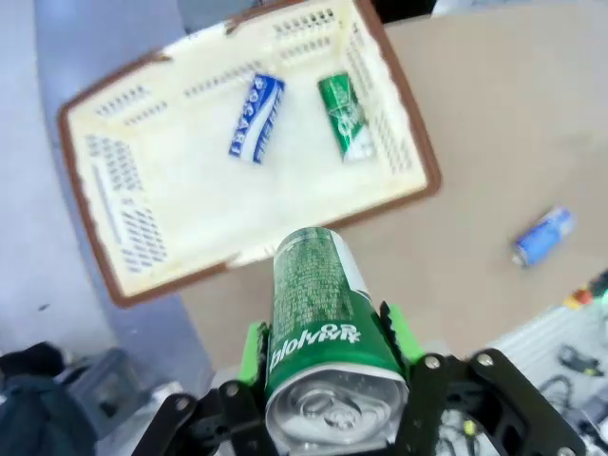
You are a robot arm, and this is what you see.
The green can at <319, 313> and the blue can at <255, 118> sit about forty centimetres from each other.
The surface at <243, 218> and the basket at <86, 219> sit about twenty-five centimetres from each other.
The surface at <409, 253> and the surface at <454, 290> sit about eleven centimetres from each other.
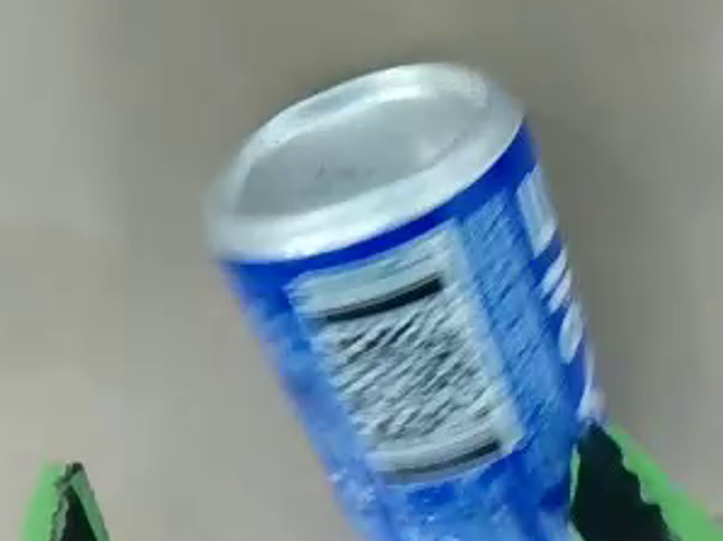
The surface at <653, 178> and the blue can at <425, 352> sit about seven centimetres from each other.
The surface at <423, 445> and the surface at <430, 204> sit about four centimetres from each other.
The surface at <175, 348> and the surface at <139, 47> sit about six centimetres from each other.
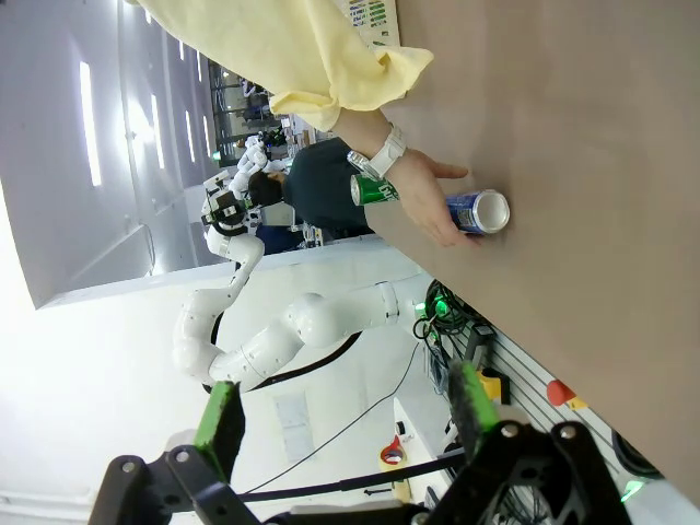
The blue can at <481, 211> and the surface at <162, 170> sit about four hundred seventy-seven centimetres from each other.
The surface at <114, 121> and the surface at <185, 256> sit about two hundred thirty-four centimetres from each other.
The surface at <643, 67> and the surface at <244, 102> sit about six hundred fifteen centimetres from each other.
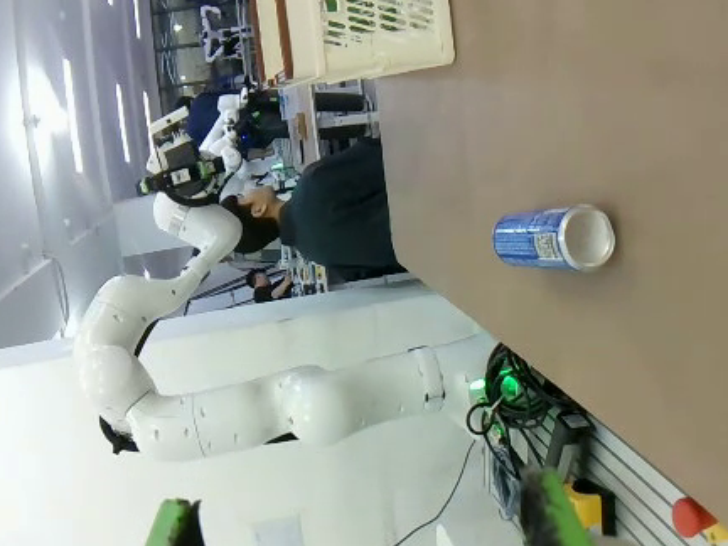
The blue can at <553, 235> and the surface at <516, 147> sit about seventeen centimetres from each other.
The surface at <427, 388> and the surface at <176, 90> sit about five hundred ninety-five centimetres from each other.
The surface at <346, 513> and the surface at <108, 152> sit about four hundred twenty centimetres from each other.
